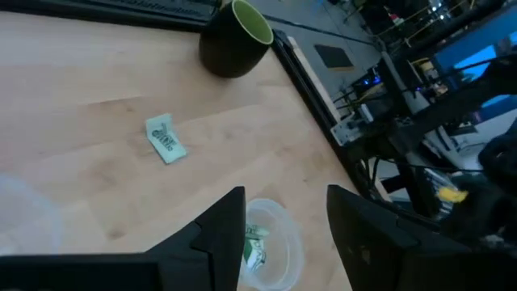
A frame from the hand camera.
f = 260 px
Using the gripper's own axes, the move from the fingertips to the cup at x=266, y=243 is 2 millimeters to the left, 191 millimeters down and 198 millimeters forward.
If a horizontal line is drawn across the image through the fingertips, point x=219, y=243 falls below it.
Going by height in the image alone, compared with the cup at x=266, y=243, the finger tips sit higher.
